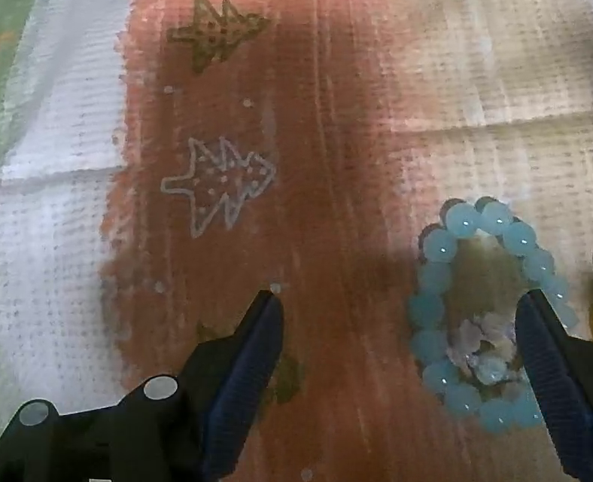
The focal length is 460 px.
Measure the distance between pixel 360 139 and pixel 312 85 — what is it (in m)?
0.028

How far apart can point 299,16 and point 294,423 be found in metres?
0.151

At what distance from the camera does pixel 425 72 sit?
0.161 meters

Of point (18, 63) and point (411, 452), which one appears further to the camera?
point (18, 63)

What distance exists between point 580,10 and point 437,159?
0.103 metres

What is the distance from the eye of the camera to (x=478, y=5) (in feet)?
0.539

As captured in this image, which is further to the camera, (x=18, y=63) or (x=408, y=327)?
(x=18, y=63)

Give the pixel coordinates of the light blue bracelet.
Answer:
(484, 314)

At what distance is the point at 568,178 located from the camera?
0.145 metres

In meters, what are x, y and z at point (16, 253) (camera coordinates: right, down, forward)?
(-0.115, 0.008, 0.163)

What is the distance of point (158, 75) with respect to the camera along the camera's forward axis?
172 mm

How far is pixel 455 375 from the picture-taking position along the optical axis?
13.6 cm

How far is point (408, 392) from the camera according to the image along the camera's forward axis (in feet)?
0.450

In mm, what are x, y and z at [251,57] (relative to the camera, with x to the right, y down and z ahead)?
(-19, -70, 170)

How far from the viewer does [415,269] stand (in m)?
0.146

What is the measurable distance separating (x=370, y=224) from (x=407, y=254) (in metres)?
0.016

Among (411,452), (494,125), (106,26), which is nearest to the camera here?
(411,452)

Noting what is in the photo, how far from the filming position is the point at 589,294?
136mm
